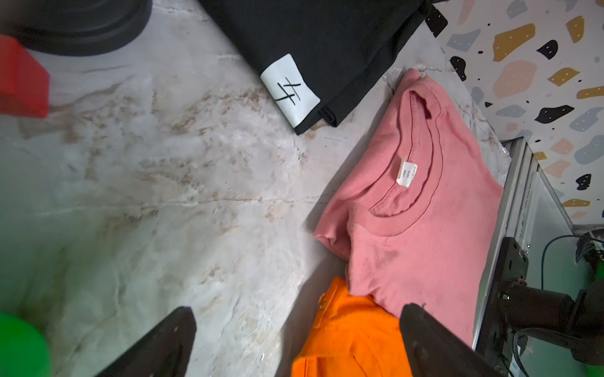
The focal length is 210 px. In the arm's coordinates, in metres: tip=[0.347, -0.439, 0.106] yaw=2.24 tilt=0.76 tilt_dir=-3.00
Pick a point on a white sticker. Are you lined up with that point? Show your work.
White sticker: pixel (296, 100)
Where the gripper would land, going straight down: (253, 278)
Gap right in the image ≈ 0.031 m
Gap up in the image ≈ 0.145 m
Image right, in the arm's axes = (cos(yaw), sin(yaw)) = (cos(2.24), sin(2.24)) = (-0.620, 0.784)
Image up, in the arm's axes = (-sin(yaw), cos(yaw)) = (-0.784, -0.620)
Move = gap right · image right + gap up · image up = 0.031 · (-0.620, 0.784) + 0.145 · (-0.784, -0.620) = (-0.133, -0.066) m
Goal = tip + move = (0.347, -0.439) + (-0.133, -0.066) = (0.214, -0.505) m
Distance to move = √((-0.133)² + (-0.066)²) = 0.148 m
Lined up (within 0.02 m)? 0.148 ≥ 0.02, so no
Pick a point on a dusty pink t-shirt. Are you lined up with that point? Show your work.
Dusty pink t-shirt: pixel (412, 236)
Where the gripper would land, going straight down: (253, 278)
Gap right in the image ≈ 0.164 m
Gap up in the image ≈ 0.030 m
Image right, in the arm's axes = (cos(yaw), sin(yaw)) = (cos(2.24), sin(2.24)) = (-0.620, 0.784)
Image up, in the arm's axes = (-sin(yaw), cos(yaw)) = (-0.784, -0.620)
Move = gap right · image right + gap up · image up = 0.164 · (-0.620, 0.784) + 0.030 · (-0.784, -0.620) = (-0.125, 0.110) m
Goal = tip + move = (0.347, -0.439) + (-0.125, 0.110) = (0.222, -0.329) m
Distance to move = √((-0.125)² + 0.110²) = 0.167 m
Lined up (within 0.02 m)? 0.167 ≥ 0.02, so no
